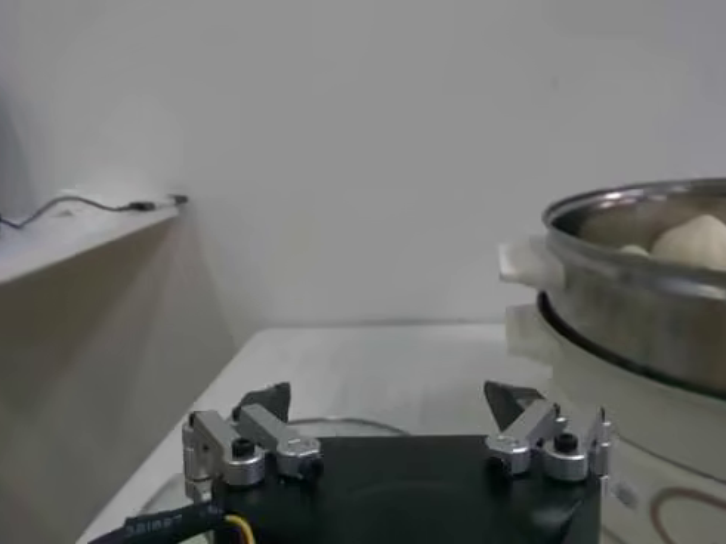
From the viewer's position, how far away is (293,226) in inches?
28.90

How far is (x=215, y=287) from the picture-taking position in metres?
0.786

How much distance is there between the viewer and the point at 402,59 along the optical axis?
0.635m

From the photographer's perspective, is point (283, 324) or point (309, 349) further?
point (283, 324)

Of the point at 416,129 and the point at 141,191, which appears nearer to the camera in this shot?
the point at 416,129

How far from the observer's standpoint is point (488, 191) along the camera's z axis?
668mm

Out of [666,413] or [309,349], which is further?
[309,349]

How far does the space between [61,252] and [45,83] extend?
368mm

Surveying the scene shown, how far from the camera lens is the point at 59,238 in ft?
1.891

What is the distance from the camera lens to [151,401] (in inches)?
34.36

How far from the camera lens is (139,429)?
89.7cm

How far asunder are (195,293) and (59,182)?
0.924 feet

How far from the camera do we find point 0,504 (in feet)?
3.362

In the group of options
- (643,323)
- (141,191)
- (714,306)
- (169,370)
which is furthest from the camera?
(169,370)

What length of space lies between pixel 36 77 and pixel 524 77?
0.715m

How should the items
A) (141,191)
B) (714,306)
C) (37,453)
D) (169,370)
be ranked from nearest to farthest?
(714,306) → (141,191) → (169,370) → (37,453)

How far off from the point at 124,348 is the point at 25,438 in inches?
13.17

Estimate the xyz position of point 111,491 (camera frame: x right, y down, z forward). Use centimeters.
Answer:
(-50.2, 43.8, 95.8)

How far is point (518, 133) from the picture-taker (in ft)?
2.090

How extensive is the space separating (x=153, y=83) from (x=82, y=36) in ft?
0.405

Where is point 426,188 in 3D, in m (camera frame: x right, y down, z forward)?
(0.089, -0.116, 0.681)

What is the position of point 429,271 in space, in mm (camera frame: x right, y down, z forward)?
(98, -1, 717)

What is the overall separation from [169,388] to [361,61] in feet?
2.066
